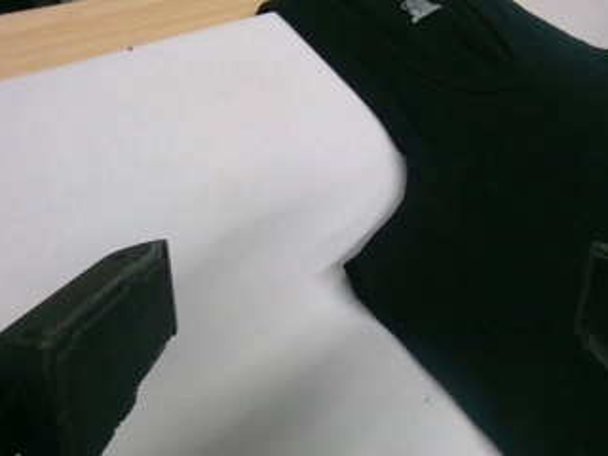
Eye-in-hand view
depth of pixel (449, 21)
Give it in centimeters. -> 31.7
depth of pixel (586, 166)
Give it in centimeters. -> 24.0
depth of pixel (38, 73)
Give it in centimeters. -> 23.3
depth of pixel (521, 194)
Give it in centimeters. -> 22.0
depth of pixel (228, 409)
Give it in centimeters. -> 14.9
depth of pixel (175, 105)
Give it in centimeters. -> 23.2
